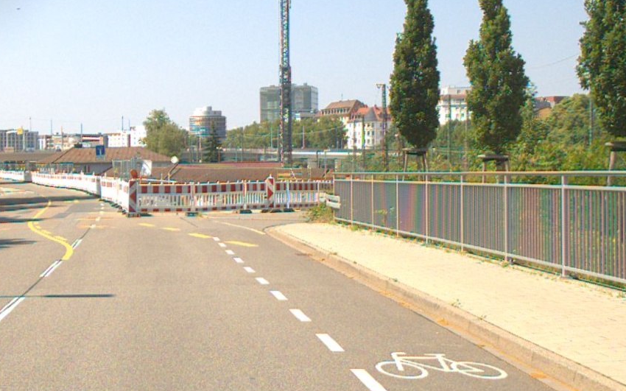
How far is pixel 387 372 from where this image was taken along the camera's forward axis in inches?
369

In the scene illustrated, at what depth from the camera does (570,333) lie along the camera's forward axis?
10816mm

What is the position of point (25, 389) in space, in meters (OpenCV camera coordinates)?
(-2.05, 1.33, 8.37)

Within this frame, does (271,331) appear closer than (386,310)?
Yes

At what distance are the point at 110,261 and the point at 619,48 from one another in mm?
8872

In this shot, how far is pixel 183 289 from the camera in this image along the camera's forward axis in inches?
620

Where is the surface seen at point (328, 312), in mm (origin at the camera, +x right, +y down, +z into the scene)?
(162, 1237, 13282)

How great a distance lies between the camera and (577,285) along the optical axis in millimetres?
14675

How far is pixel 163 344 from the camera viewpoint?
10649 mm

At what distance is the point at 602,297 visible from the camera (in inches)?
524

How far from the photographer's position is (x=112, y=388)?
8455mm

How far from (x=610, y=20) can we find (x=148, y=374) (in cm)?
1165

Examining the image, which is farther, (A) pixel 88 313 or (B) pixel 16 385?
(A) pixel 88 313

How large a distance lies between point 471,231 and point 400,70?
41.4 ft

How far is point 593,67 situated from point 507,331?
8460 millimetres

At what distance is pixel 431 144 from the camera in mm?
39204

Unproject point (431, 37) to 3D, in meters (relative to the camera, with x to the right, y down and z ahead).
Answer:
(3.18, -4.08, 32.74)

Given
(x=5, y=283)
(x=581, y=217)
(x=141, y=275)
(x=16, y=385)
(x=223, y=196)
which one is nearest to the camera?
(x=16, y=385)

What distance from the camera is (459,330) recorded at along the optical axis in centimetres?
1194

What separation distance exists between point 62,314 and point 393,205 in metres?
13.9

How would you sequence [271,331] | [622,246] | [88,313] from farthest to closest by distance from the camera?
1. [622,246]
2. [88,313]
3. [271,331]

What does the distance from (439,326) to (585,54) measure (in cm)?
770

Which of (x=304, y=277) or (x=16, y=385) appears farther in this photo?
(x=304, y=277)
